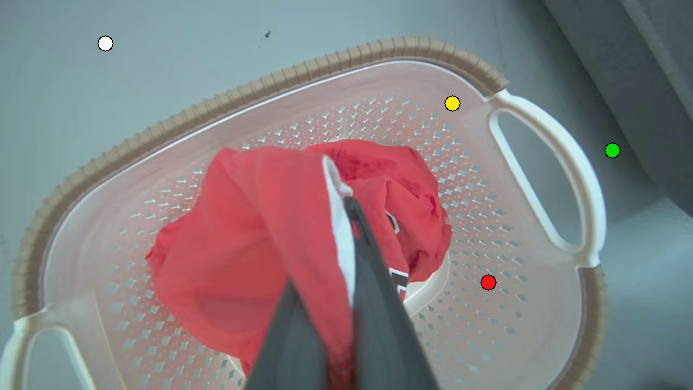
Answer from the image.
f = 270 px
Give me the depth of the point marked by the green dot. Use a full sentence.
The distance from the camera to the point marked by the green dot is 12.8 inches.
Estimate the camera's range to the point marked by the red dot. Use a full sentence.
Relative to the camera, the point marked by the red dot sits at a depth of 8.6 inches.
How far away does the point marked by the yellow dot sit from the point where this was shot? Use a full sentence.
The point marked by the yellow dot appears at a camera distance of 7.1 inches.
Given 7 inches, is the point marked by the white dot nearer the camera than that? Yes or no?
no
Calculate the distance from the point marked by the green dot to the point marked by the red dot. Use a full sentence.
The point marked by the green dot and the point marked by the red dot are 10.9 inches apart.
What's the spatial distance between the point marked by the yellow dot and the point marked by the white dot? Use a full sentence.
Between the point marked by the yellow dot and the point marked by the white dot, the distance is 15.9 inches.
